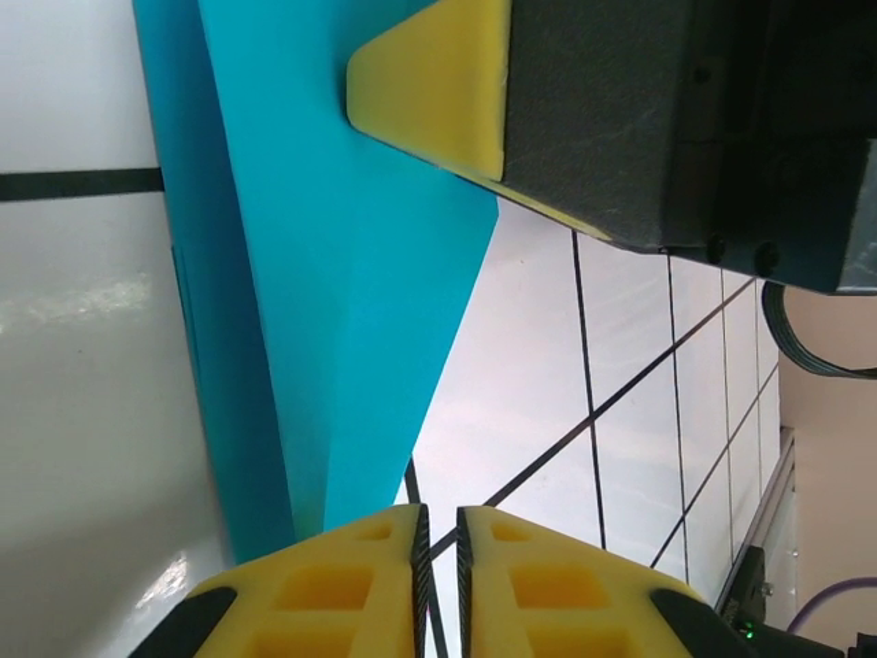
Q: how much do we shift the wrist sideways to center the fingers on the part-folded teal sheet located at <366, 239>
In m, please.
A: left: 0.017 m
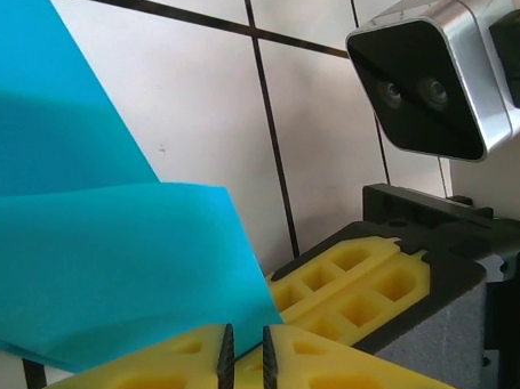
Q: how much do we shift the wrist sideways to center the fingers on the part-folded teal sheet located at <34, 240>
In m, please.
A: left: 0.038 m
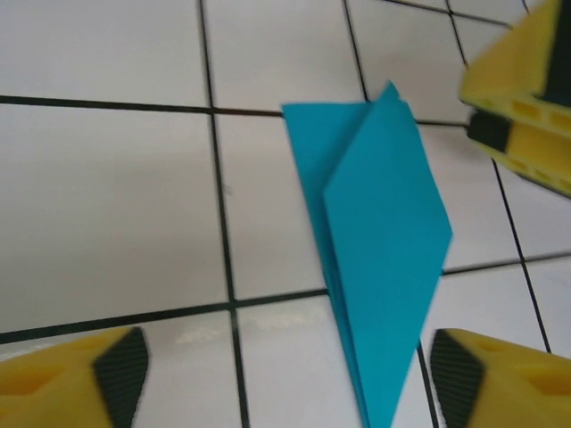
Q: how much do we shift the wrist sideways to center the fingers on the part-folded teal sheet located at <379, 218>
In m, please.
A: right: 0.053 m
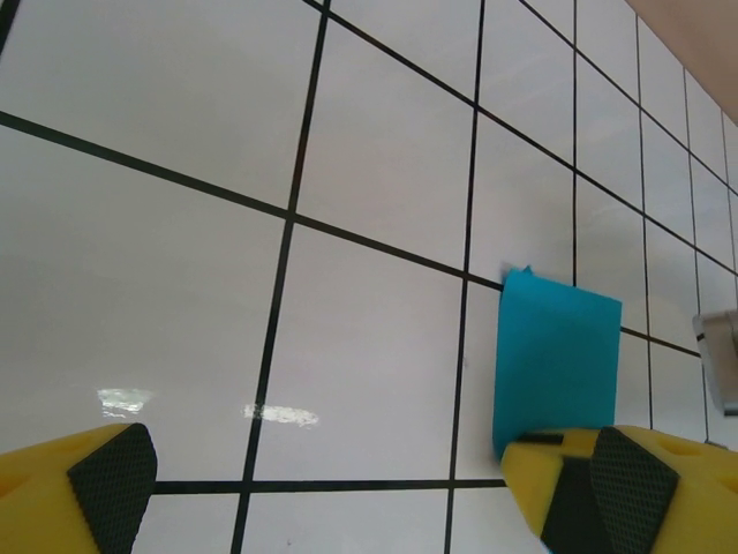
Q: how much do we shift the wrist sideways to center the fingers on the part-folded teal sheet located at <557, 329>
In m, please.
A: right: 0.110 m
